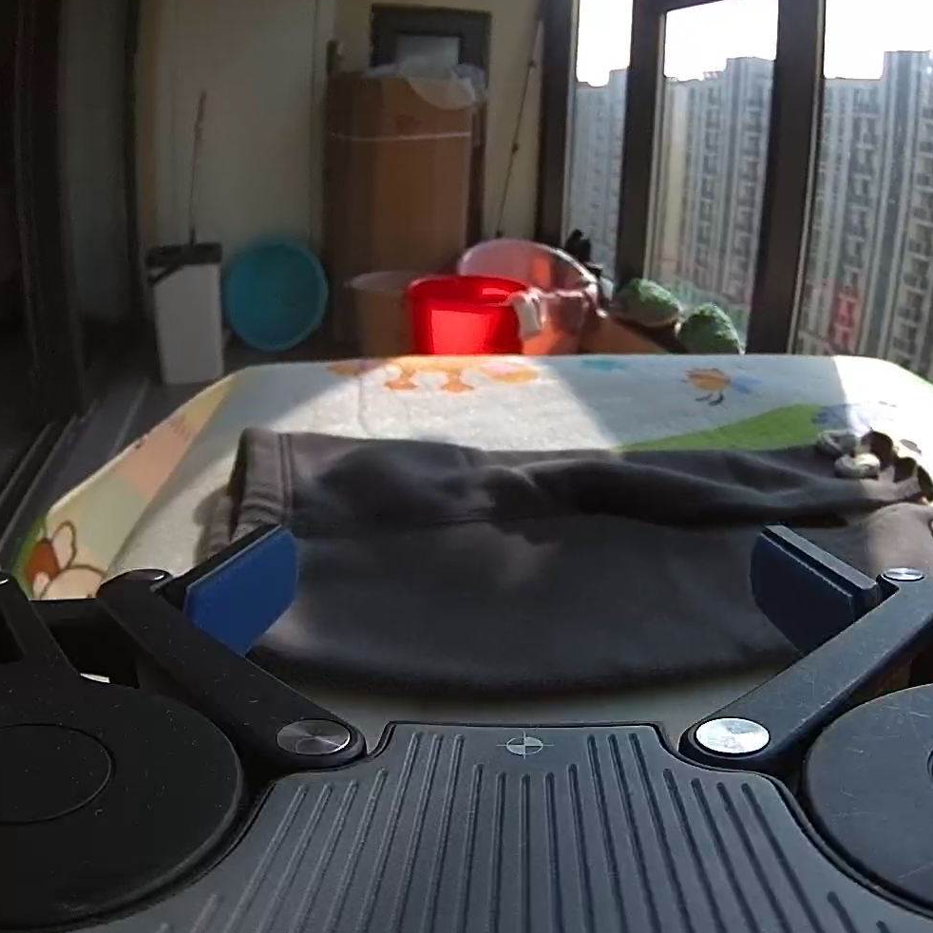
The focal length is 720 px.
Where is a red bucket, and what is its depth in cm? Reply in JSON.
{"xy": [458, 316], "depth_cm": 167.0}
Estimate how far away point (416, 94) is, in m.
2.036
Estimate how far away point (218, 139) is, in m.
2.132
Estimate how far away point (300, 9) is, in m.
2.096
